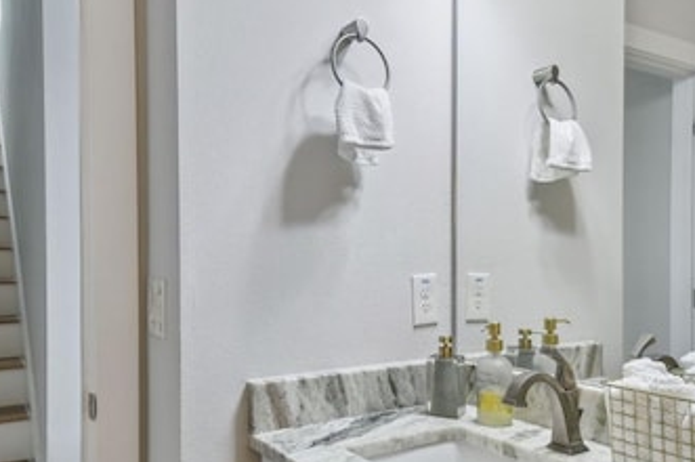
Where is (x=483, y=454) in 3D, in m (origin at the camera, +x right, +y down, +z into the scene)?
(0.26, 0.43, 1.15)

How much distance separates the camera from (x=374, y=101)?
49.1 inches

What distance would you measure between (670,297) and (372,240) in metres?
0.57

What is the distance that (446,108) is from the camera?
4.77 ft

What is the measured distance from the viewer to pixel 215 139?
3.76ft

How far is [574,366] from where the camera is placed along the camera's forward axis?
47.3 inches

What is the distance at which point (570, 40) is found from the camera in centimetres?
132

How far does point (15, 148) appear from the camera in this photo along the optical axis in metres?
3.23

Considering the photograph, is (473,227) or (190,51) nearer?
(190,51)

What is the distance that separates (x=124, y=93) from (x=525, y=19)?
89cm

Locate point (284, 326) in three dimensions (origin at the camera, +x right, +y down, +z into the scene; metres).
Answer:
(-0.13, 0.19, 1.20)

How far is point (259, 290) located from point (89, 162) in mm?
448

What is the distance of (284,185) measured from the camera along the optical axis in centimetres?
121

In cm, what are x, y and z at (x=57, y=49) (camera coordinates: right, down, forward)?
(-108, -67, 229)

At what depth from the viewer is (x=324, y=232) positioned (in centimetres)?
125

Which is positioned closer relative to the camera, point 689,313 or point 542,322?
point 689,313

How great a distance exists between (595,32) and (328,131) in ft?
1.87

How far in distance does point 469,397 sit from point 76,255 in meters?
1.63

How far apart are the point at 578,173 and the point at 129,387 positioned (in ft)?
3.39

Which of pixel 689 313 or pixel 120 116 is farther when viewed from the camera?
pixel 120 116

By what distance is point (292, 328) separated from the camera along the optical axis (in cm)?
121
